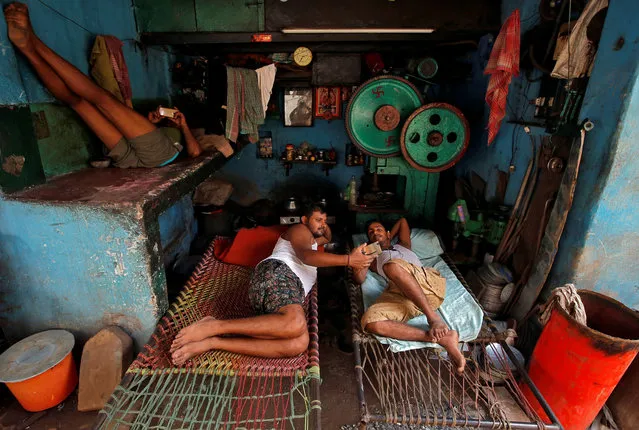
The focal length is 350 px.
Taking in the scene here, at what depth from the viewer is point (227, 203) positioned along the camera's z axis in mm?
6266

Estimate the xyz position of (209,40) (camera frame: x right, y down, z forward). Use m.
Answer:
(-1.26, -1.99, 4.00)

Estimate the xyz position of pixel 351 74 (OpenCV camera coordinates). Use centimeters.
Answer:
(42, -186, 465)

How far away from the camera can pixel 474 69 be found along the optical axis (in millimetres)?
4844

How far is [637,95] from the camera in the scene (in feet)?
7.96

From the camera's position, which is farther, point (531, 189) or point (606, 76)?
point (531, 189)

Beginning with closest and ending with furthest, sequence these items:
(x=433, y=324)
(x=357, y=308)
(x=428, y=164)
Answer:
1. (x=433, y=324)
2. (x=357, y=308)
3. (x=428, y=164)

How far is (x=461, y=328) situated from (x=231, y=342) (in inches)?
76.5

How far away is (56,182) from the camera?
266cm

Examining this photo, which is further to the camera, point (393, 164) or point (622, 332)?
point (393, 164)

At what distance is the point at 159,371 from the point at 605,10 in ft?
13.4

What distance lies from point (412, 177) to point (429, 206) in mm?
497

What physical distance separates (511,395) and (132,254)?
319 centimetres

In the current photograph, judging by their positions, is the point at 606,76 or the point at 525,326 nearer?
the point at 606,76

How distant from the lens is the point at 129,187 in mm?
2580

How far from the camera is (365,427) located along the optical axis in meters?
2.30

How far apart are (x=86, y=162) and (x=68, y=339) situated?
1548mm

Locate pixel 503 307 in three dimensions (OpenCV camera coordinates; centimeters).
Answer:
(188, 94, 357)

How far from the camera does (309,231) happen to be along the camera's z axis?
3211 mm

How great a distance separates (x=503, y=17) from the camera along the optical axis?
3793mm

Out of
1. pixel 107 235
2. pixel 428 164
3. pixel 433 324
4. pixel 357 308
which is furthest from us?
pixel 428 164

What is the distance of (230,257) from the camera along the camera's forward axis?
369 centimetres

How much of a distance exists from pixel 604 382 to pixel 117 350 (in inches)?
132
